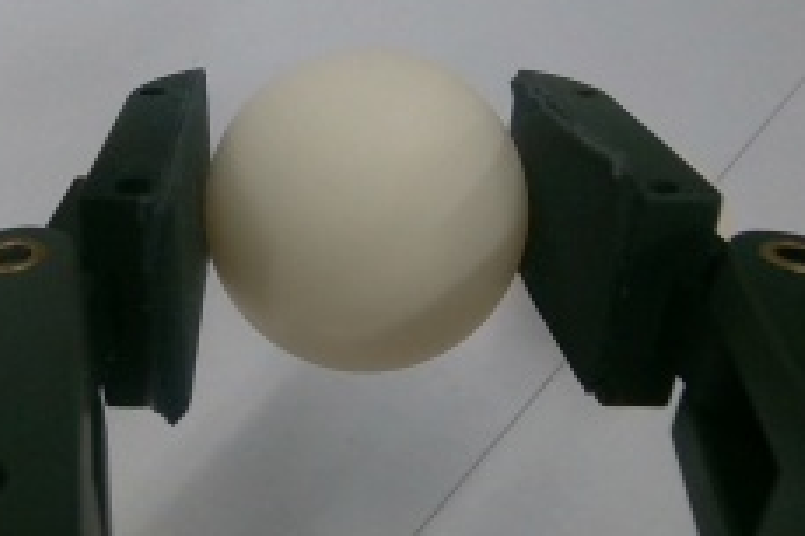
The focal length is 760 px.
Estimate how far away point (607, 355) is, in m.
0.088
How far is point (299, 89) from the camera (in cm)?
10.4
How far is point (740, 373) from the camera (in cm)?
7.1
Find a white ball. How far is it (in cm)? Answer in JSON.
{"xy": [365, 208], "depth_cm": 9.3}
